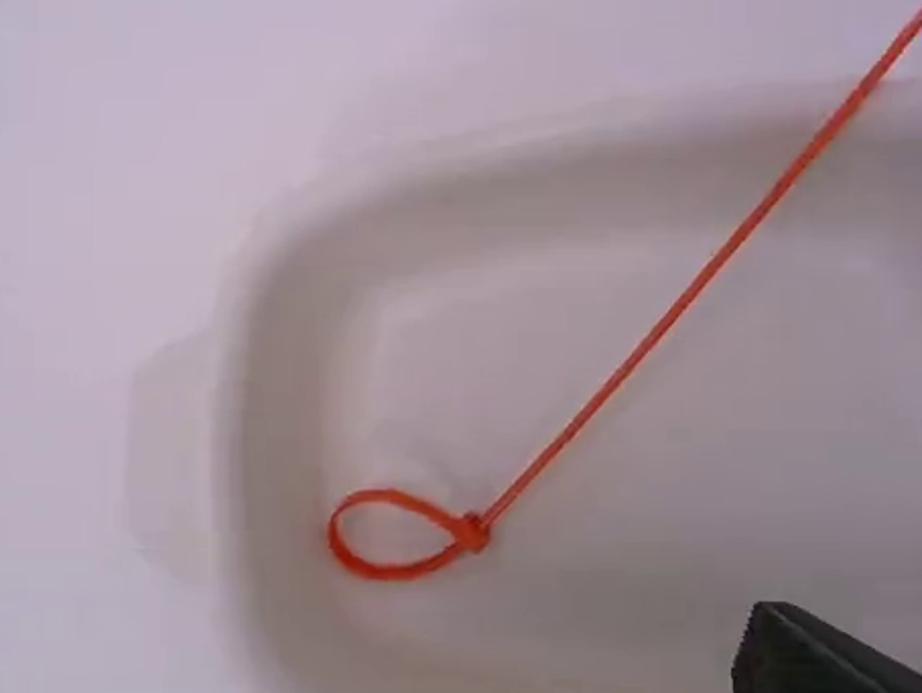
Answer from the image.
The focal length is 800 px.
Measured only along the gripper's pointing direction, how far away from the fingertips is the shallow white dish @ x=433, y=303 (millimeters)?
about 140 mm
